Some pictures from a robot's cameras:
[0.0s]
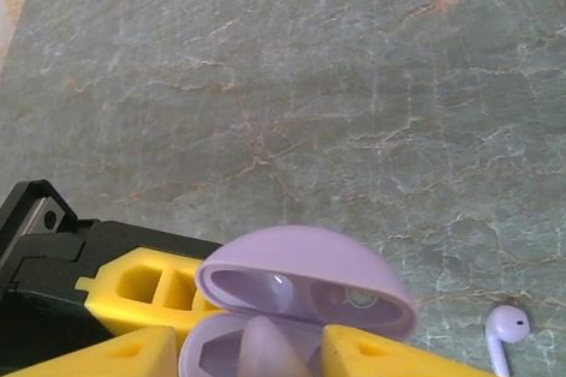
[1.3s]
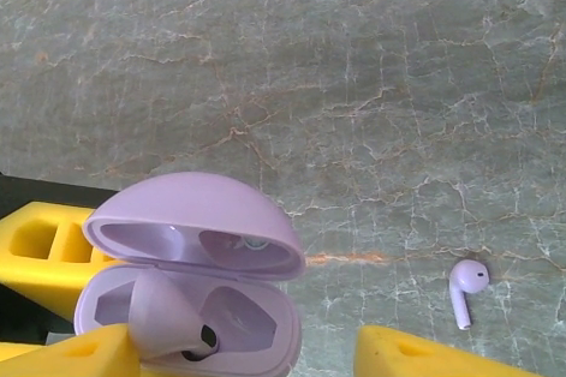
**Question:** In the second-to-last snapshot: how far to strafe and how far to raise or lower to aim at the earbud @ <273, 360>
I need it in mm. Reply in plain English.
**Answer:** 5 mm right and 2 mm down in the end effector's frame.

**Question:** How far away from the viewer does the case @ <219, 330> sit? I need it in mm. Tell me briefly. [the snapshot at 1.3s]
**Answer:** The camera is 101 mm from the case @ <219, 330>.

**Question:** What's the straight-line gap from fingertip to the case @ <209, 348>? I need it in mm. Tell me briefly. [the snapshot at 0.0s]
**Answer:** It's 14 mm.

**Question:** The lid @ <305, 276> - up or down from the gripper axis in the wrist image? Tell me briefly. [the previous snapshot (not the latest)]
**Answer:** Go up.

